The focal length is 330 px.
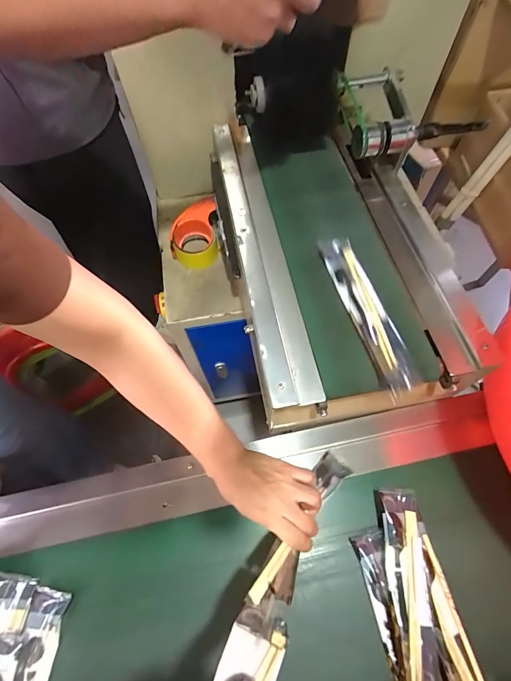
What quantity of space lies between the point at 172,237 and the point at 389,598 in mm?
669

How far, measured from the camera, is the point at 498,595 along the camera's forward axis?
0.420 metres

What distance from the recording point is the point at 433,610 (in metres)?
0.409

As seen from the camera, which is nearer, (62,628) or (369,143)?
(62,628)

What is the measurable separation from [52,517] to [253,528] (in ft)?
0.942

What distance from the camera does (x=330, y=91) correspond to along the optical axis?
0.625 meters

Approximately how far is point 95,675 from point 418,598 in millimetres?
396

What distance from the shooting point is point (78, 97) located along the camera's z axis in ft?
1.747

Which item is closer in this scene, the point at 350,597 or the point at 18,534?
the point at 350,597

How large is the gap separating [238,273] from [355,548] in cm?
43.1

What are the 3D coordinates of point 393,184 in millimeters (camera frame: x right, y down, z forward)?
(241, -272, 585)

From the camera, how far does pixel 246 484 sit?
398 millimetres

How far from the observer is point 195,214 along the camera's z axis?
2.231ft

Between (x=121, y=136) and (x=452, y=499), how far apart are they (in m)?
0.860

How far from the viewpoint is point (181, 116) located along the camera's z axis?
20.13 inches

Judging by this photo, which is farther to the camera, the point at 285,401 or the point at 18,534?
the point at 18,534

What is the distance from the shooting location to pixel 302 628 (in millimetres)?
408

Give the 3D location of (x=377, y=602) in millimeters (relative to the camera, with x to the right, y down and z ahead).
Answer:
(152, 328, 419)

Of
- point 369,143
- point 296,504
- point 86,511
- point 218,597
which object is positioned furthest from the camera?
point 369,143

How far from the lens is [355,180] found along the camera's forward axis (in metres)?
0.604

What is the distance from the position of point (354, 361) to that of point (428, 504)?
0.237 meters

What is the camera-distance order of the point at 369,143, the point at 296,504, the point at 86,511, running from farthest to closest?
1. the point at 369,143
2. the point at 86,511
3. the point at 296,504

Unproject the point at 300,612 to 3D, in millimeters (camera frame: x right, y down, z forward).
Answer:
(56, 339, 417)
